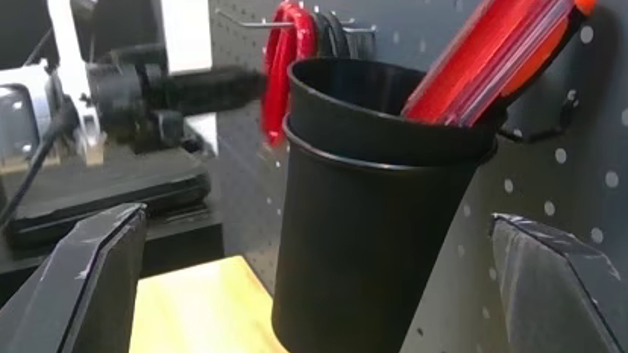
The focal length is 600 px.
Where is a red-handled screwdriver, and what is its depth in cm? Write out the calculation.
Position in the image: (493, 28)
Opposite edges: (466, 22), (535, 77)
Size in pixels = √((535 − 466)² + (77 − 22)²) = 88 px
Actual size ≈ 2.8 cm
Depth = focal length × actual size ÷ size in pixels = 600 × 2.8 ÷ 88 = 19.1 cm
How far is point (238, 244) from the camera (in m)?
0.687
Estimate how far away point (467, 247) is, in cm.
31.1
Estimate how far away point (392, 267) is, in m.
0.228
